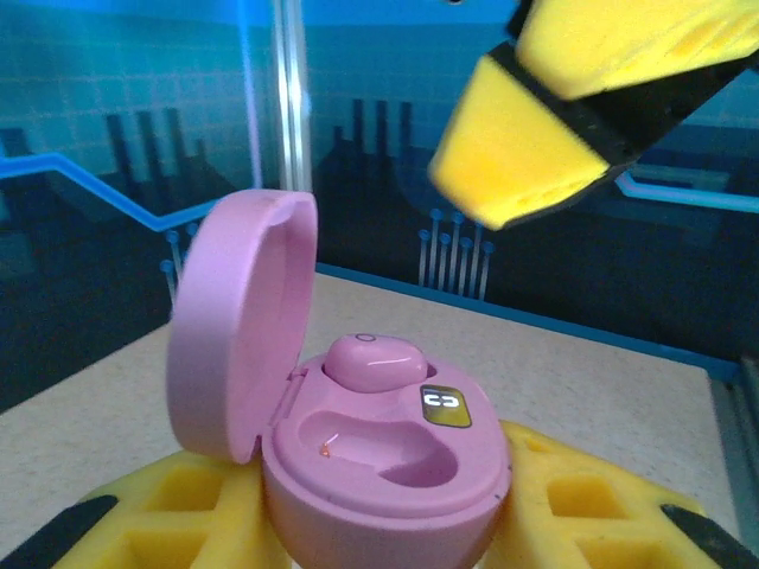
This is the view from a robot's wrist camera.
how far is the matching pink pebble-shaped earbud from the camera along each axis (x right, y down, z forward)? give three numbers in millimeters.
(-1, 15, 89)
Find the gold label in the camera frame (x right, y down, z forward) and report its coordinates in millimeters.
(12, 22, 82)
